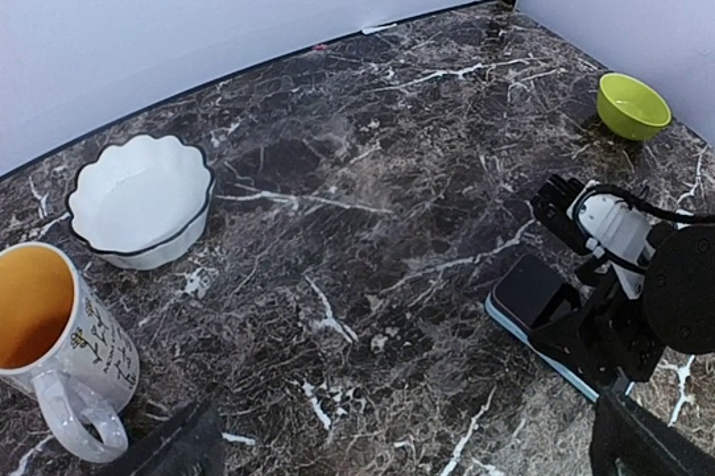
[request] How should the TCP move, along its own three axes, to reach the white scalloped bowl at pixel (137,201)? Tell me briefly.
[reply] You'd move 9.8 inches left, 3.0 inches down and 10.9 inches forward.
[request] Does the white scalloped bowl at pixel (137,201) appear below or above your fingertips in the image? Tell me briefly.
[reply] The white scalloped bowl at pixel (137,201) appears above the fingertips in the image.
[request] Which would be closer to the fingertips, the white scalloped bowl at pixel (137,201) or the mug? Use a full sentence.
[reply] Considering the white scalloped bowl and the mug, the one nearest the gripper tips turns out to be the mug.
